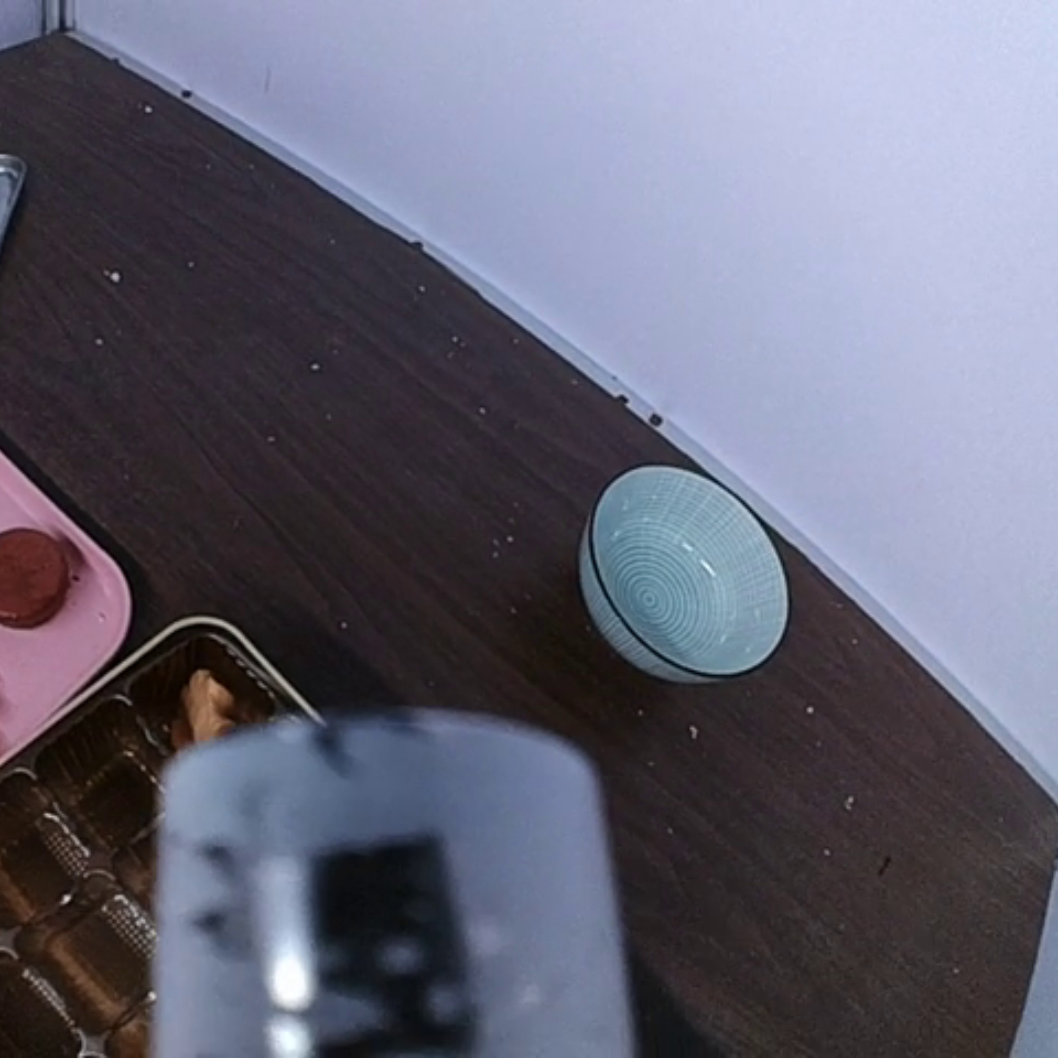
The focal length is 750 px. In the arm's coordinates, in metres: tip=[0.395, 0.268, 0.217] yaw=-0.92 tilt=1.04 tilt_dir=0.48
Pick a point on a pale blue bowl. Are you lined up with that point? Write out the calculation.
Pale blue bowl: at (682, 576)
Spot straight below the gripper: (300, 956)
Offset right in the picture ≈ 0.179 m
Offset up in the picture ≈ 0.179 m
Picture right, in the arm's axes = (cos(yaw), sin(yaw)) = (cos(-0.92), sin(-0.92)) = (0.606, -0.796)
Picture up, in the arm's axes = (-sin(yaw), cos(yaw)) = (0.796, 0.606)
Move = offset right × picture right + offset up × picture up = 0.179 × (0.606, -0.796) + 0.179 × (0.796, 0.606) = (0.251, -0.034) m
New position = tip + move = (0.395, 0.268) + (0.251, -0.034) = (0.646, 0.234) m
Length of the move = √(0.251² + (-0.034)²) = 0.253 m
Lined up (within 0.02 m)? 0.253 ≥ 0.02, so no
